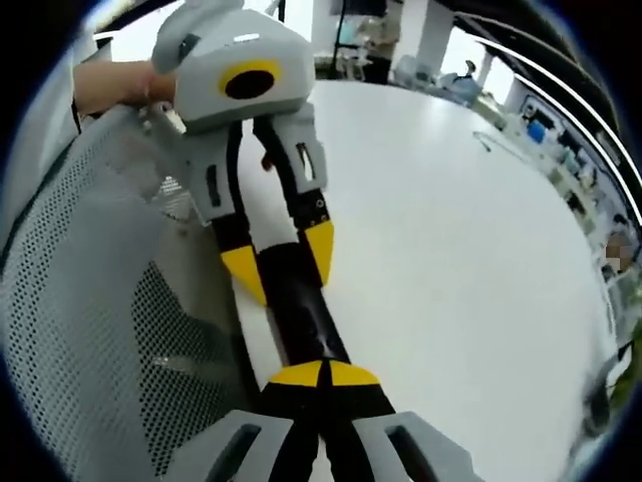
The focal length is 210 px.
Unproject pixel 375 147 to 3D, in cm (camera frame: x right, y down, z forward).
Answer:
(8.0, -17.0, 28.2)

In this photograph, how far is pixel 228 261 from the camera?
0.401ft

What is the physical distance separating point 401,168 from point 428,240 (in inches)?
4.82

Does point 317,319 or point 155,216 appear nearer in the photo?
point 317,319

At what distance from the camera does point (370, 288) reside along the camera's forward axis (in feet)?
0.546

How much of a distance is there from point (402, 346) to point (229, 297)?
0.470 feet

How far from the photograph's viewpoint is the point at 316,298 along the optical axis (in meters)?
0.141

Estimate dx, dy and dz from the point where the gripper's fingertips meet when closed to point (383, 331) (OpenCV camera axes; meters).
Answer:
(0.035, -0.001, 0.021)

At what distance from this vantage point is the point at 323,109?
351mm

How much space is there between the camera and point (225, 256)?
0.397ft

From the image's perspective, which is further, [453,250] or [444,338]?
[453,250]

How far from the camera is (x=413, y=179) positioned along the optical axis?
9.78 inches

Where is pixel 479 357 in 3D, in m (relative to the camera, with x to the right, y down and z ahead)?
(0.142, 0.089, 0.137)

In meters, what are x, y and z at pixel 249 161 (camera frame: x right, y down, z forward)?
(-0.094, -0.126, 0.241)

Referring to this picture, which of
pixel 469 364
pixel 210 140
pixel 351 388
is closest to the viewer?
pixel 351 388

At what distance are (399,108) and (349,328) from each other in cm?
54.3

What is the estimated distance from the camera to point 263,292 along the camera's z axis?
0.455 ft

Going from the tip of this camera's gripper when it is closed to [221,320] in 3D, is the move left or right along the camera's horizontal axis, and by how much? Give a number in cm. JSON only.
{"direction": "left", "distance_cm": 9.3}

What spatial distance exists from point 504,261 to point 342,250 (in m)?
0.211

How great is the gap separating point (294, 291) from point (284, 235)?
0.063 metres

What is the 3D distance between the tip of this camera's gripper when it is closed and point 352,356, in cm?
2.0

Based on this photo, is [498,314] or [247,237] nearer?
[247,237]

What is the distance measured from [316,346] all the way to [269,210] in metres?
0.135

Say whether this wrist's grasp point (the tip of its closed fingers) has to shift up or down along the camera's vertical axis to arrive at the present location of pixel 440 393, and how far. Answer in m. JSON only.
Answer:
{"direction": "down", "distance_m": 0.050}

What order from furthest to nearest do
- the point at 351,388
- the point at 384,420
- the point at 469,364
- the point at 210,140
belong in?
1. the point at 469,364
2. the point at 210,140
3. the point at 351,388
4. the point at 384,420

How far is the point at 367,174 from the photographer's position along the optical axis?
242 mm

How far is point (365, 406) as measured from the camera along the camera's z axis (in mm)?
61
